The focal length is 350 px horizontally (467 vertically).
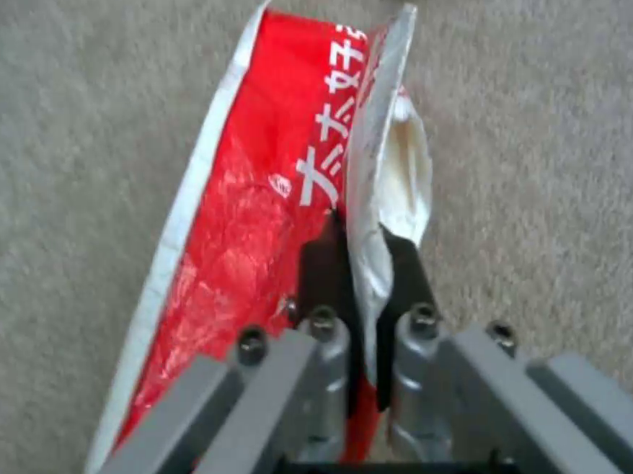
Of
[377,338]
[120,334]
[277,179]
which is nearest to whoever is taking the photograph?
[377,338]

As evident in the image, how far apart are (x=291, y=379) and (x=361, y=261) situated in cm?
4.3

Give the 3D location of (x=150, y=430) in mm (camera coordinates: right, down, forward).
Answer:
(-31, 27, 64)

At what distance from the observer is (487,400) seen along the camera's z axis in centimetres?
6.9

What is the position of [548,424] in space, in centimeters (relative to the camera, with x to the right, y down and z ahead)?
(4.1, 2.5, 6.1)

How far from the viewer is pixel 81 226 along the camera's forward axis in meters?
0.129

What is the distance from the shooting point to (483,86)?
0.600 ft

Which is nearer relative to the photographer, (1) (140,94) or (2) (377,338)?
(2) (377,338)

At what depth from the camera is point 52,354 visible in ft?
0.394

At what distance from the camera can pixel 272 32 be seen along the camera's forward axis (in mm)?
166

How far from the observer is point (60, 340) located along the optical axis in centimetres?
12.0

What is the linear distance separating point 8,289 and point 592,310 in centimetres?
22.2

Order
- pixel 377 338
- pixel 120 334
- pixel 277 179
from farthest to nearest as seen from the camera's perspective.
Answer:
1. pixel 277 179
2. pixel 120 334
3. pixel 377 338

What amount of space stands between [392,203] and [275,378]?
0.078 metres

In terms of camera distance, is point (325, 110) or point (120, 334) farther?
point (325, 110)

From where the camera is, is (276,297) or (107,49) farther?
(107,49)

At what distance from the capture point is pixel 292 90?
0.523 feet

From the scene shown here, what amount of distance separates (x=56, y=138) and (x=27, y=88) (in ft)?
0.082

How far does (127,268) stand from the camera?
4.99 inches

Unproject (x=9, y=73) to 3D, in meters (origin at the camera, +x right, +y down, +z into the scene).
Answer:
(-0.130, -0.052, 0.147)

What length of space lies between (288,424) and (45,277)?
10.5 cm

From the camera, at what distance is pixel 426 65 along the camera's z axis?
0.183m

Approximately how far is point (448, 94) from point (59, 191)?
177 mm
